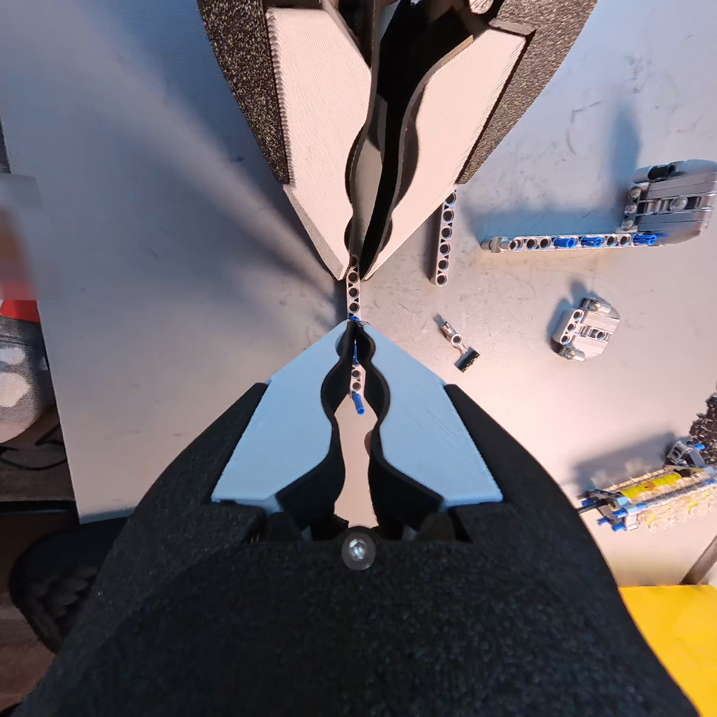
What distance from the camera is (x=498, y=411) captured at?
21.6 cm

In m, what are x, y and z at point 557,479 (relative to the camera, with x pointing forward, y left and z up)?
(0.252, -0.166, -0.101)

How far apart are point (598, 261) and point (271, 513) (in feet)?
0.741

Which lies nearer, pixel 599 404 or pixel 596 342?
pixel 596 342

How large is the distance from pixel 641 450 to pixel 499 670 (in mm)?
310

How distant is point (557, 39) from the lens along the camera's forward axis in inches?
3.07

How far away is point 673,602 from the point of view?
12.48 inches

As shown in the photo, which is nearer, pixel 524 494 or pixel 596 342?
pixel 524 494

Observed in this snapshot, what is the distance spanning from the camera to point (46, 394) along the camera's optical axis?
0.578 feet

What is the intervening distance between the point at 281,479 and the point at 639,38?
0.250 m

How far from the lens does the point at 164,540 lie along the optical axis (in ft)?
0.187

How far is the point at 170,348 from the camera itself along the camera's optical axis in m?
0.165

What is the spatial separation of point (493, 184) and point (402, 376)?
12.9 centimetres

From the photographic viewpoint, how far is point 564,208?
17.0 cm

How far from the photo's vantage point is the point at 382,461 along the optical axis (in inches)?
2.83

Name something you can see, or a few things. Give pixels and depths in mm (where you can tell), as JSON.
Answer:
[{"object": "larger grey assembly", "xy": [671, 201], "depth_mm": 154}, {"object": "blue pin", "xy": [359, 405]}]

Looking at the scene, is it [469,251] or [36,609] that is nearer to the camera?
[469,251]

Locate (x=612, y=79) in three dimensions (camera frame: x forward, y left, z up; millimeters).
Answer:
(150, -127, 139)
